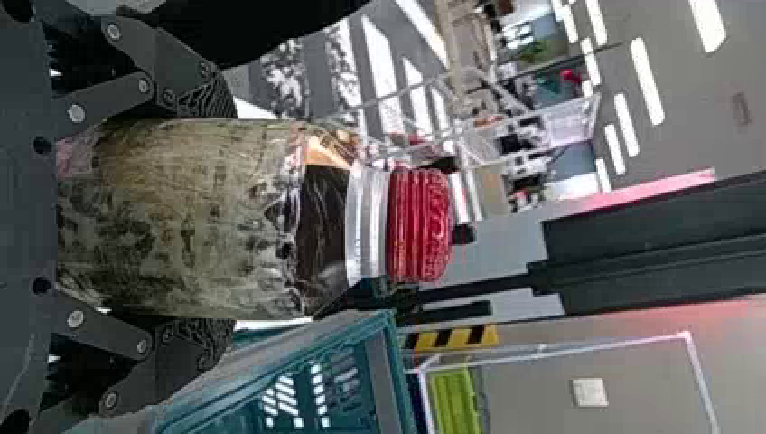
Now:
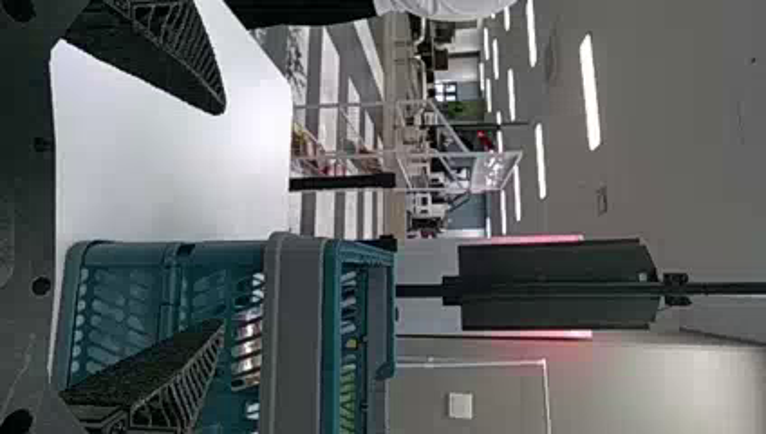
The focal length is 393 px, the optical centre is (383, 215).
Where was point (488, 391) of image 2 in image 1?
[622, 372]
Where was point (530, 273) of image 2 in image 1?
[636, 241]
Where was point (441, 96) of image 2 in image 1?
[515, 42]
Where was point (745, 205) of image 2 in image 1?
out of view
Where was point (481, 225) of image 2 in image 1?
[591, 169]
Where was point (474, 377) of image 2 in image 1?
[599, 359]
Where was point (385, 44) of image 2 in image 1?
[438, 7]
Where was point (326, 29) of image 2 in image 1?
[365, 16]
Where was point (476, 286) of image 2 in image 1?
[569, 268]
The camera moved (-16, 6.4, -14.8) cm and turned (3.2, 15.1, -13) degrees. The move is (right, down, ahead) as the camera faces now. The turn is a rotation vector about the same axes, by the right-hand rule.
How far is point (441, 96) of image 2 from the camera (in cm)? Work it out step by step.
In image 1: (515, 42)
Lens distortion: small
Without the rotation = (515, 42) rotated by (-3.2, -15.1, 13) degrees = (436, 97)
Disparity in x = 436 - 441 = -5 px, too small to triangulate
Depth ~ 610.7 cm
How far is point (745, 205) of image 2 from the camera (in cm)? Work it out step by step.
In image 1: out of view, so can't triangulate
Depth ~ 217.4 cm
